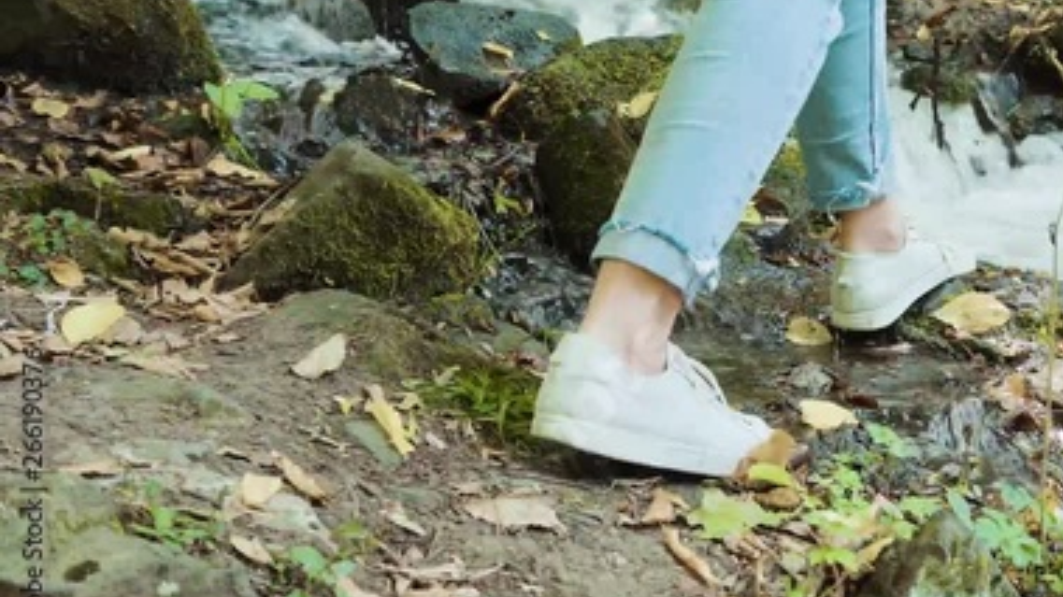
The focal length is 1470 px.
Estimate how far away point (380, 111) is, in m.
4.250
